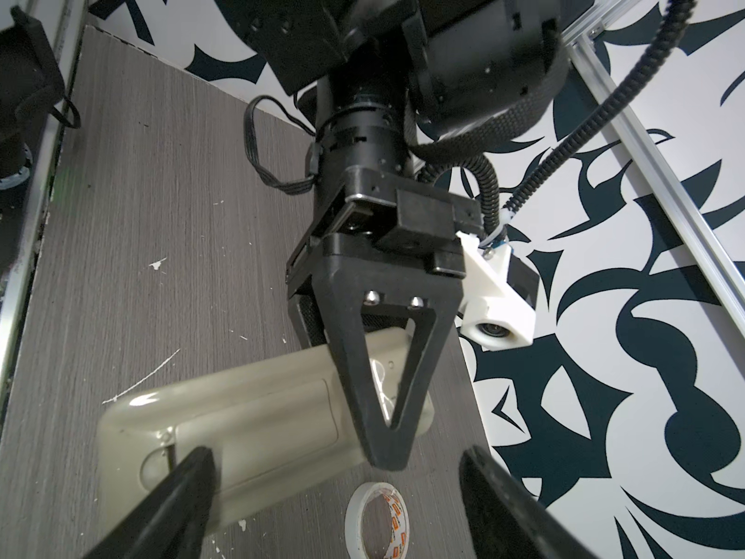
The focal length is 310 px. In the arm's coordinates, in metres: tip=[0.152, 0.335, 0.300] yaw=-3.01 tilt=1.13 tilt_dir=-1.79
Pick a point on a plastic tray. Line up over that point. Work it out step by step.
Plastic tray: pixel (251, 415)
Going straight down, the gripper lands at: (289, 467)
Offset right in the picture ≈ -0.017 m
Offset up in the picture ≈ 0.015 m
Picture right, in the arm's axes = (cos(yaw), sin(yaw)) = (cos(-3.01), sin(-3.01)) = (-0.991, -0.131)
Picture up, in the arm's axes = (-sin(yaw), cos(yaw)) = (0.131, -0.991)
Move = offset right · picture right + offset up · picture up = -0.017 · (-0.991, -0.131) + 0.015 · (0.131, -0.991) = (0.019, -0.013) m
Target = tip + move = (0.152, 0.335) + (0.019, -0.013) = (0.171, 0.322) m
Length of the move = √(0.019² + (-0.013)²) = 0.023 m
Lined up before the move (within 0.02 m)? 0.023 ≥ 0.02, so no
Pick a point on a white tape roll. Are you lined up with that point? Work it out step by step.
White tape roll: pixel (375, 518)
Going straight down, the gripper lands at: (289, 467)
Offset right in the picture ≈ 0.278 m
Offset up in the picture ≈ -0.041 m
Picture right, in the arm's axes = (cos(yaw), sin(yaw)) = (cos(-3.01), sin(-3.01)) = (-0.991, -0.131)
Picture up, in the arm's axes = (-sin(yaw), cos(yaw)) = (0.131, -0.991)
Move = offset right · picture right + offset up · picture up = 0.278 · (-0.991, -0.131) + (-0.041) · (0.131, -0.991) = (-0.281, 0.004) m
Target = tip + move = (0.152, 0.335) + (-0.281, 0.004) = (-0.129, 0.339) m
Length of the move = √((-0.281)² + 0.004²) = 0.281 m
Lined up (within 0.02 m)? 0.281 ≥ 0.02, so no
